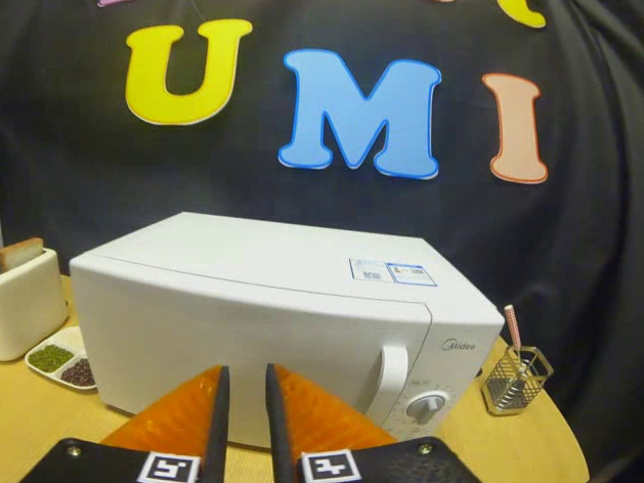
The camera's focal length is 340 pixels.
For pixel (x=104, y=267) versus pixel (x=99, y=102), the deeper object is pixel (x=99, y=102).
Pixel (x=199, y=139) is farther from the camera than pixel (x=97, y=384) by 38 centimetres.
In this image, the depth of pixel (x=349, y=189) is roughly 72 centimetres.
The camera is separated from pixel (x=273, y=194) by 72 centimetres.
